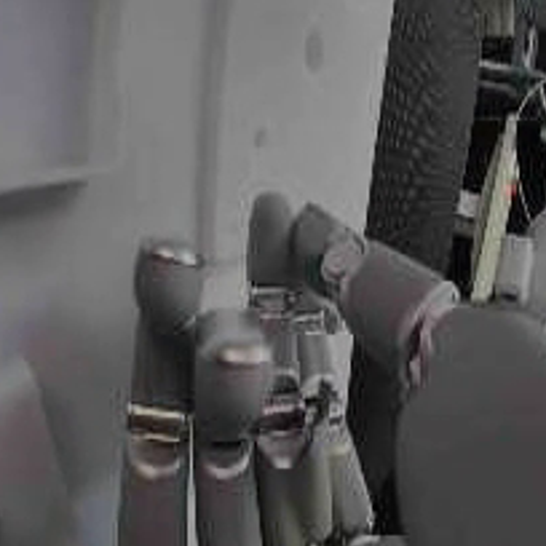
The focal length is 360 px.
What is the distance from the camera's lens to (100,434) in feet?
0.441

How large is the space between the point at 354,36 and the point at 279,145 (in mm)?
95

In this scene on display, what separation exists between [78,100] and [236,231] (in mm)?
88

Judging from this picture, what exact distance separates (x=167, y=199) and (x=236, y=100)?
0.154ft

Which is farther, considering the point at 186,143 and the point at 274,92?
the point at 274,92

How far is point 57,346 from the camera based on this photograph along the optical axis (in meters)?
0.117

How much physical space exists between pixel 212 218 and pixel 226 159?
0.071ft

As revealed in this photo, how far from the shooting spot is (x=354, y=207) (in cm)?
27.6

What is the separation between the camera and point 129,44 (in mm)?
116

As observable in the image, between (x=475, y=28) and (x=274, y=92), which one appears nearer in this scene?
(x=274, y=92)

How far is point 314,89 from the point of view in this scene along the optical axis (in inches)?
7.89

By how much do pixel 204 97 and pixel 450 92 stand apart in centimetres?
42.3

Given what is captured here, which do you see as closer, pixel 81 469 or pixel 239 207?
pixel 81 469

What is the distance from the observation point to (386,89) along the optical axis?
284 millimetres

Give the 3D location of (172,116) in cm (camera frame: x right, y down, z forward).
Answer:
(-4.0, -4.8, 13.8)

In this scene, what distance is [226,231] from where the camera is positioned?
17.2 cm

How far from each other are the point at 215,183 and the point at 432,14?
31.9cm

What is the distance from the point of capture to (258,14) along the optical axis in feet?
0.506

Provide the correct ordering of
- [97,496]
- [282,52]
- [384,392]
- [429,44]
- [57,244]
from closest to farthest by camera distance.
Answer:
[57,244] → [97,496] → [282,52] → [429,44] → [384,392]

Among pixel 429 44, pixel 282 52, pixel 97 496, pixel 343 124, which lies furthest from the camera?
pixel 429 44

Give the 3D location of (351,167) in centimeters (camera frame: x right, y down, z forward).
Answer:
(5.6, -6.3, 25.9)

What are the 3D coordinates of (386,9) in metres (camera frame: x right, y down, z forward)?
(0.079, -0.170, 0.251)

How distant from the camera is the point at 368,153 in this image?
0.908ft
